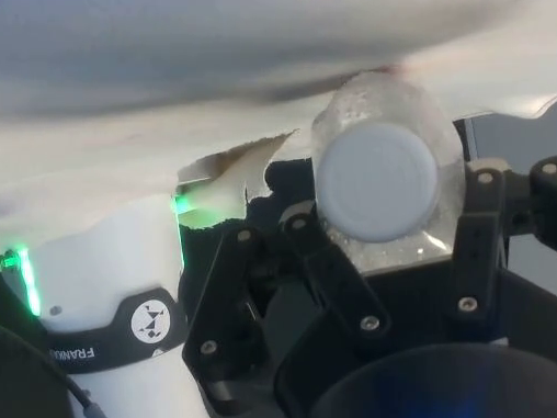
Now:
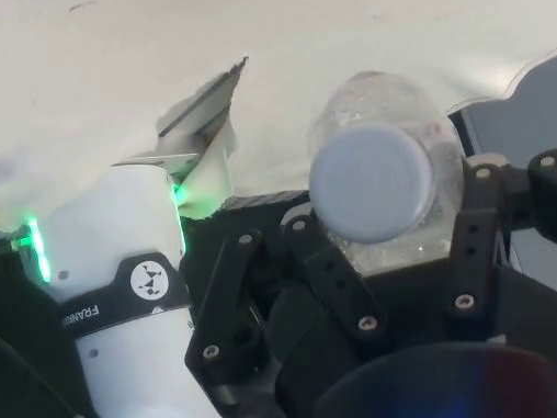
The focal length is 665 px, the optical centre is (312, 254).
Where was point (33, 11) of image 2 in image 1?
[81, 145]
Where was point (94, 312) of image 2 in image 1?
[89, 354]
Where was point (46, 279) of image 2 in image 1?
[35, 312]
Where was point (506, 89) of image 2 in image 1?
[536, 111]
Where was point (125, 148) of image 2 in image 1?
[137, 191]
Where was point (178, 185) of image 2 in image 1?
[179, 195]
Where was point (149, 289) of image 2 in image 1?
[150, 331]
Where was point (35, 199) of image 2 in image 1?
[28, 233]
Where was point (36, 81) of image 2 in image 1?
[58, 166]
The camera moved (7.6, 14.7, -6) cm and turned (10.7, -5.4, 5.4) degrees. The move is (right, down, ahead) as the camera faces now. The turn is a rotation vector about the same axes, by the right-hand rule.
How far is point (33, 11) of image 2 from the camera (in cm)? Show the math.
Match in image 1: (81, 145)
Lens distortion: small
Without the rotation = (81, 145) rotated by (-10.7, 5.4, -5.4) degrees = (148, 290)
Shift in y = 290 - 11 = 279 px
Pixels from centre = 290 - 254 = 36 px
Depth = (focal length * move down - pixels from centre * move ahead) / shift = (665 * 14.7 - 36 * (-6)) / 279 = (9775.5 - (-216)) / 279 = 9991.5 / 279 = 35.8 cm
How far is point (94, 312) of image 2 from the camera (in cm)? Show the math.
Match in image 1: (89, 354)
Lens distortion: small
Without the rotation = (89, 354) rotated by (-10.7, 5.4, -5.4) degrees = (164, 500)
Shift in y = 500 - 312 = 188 px
Pixels from centre = 500 - 254 = 246 px
Depth = (focal length * move down - pixels from centre * move ahead) / shift = (665 * 14.7 - 246 * (-6)) / 188 = (9775.5 - (-1476)) / 188 = 11251.5 / 188 = 59.8 cm
